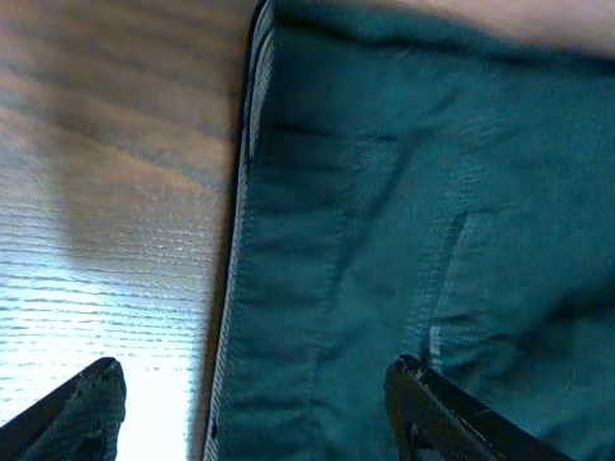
Is the fingertip distance to the dark fabric seen at (449, 243) shorter than 30 cm? Answer in JSON.
Answer: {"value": true}
